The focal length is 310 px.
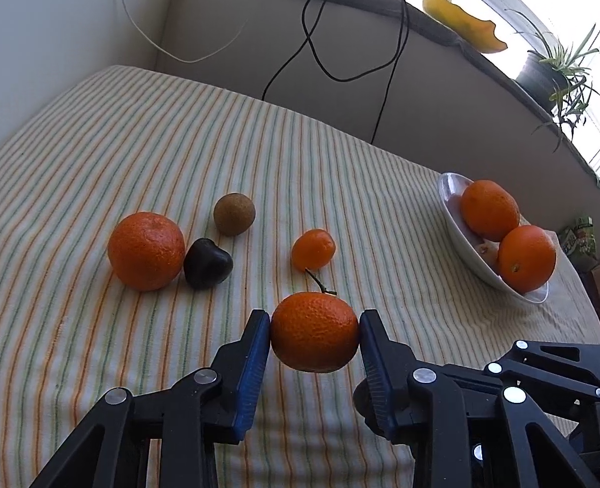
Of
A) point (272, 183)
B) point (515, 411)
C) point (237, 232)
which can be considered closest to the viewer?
point (515, 411)

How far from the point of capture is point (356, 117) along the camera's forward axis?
512 millimetres

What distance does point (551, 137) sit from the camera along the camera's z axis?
1.631 feet

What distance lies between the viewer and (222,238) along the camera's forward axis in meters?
0.180

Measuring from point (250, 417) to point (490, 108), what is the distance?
63.6 cm

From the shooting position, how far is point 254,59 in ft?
1.405

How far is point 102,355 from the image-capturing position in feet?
0.354

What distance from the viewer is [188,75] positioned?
0.441 meters

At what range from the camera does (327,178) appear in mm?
258

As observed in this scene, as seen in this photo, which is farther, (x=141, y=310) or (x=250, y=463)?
(x=141, y=310)

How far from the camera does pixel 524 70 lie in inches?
19.31

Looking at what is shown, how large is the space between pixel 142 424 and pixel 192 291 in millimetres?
91

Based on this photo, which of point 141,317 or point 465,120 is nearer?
point 141,317

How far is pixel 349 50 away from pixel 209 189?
37.3cm

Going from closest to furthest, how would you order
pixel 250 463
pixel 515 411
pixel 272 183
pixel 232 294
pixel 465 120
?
pixel 515 411 < pixel 250 463 < pixel 232 294 < pixel 272 183 < pixel 465 120

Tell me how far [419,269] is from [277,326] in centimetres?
15.7

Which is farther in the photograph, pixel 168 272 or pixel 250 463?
pixel 168 272

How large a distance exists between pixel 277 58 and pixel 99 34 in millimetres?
287

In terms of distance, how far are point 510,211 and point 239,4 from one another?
0.464 m

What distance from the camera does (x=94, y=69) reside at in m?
0.245

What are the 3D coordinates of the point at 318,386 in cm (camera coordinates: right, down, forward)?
(0.8, 7.0, 13.9)

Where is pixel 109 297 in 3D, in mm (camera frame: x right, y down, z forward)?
(-93, 26, 126)

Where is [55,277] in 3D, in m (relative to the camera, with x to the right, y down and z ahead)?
(-0.123, 0.017, 0.117)
